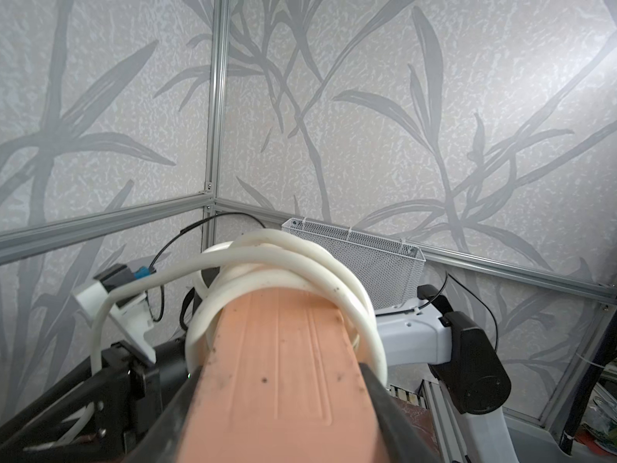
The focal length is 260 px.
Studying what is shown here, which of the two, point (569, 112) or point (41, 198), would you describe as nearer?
point (41, 198)

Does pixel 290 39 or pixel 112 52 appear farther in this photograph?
pixel 290 39

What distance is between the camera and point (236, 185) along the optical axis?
2.604 ft

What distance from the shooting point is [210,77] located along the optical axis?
0.702 meters

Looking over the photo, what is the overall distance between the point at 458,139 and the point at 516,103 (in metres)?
0.122

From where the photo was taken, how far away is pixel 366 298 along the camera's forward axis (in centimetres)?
10.7

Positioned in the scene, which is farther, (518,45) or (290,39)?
(290,39)

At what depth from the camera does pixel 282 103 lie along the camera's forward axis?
0.715m

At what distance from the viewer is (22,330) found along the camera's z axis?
371 millimetres

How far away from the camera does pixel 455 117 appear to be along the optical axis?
0.644 metres

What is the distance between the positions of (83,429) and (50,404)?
1.43 inches

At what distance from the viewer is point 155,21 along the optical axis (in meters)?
0.500

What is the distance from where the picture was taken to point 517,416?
2.491ft

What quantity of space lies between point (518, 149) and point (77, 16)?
0.880m

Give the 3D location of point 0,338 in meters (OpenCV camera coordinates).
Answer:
(-0.465, 0.151, 0.345)

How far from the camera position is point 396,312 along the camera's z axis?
0.353m

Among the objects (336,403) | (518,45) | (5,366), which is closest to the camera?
(336,403)

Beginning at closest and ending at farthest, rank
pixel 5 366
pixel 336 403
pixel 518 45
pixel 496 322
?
1. pixel 336 403
2. pixel 5 366
3. pixel 518 45
4. pixel 496 322

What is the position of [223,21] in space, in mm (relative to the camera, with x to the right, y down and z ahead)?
(-231, -531, 677)

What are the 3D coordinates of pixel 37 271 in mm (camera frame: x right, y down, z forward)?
(-441, 60, 378)

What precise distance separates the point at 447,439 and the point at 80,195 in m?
0.921

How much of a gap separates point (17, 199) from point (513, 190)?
95.1cm

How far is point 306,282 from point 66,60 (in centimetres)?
52.5
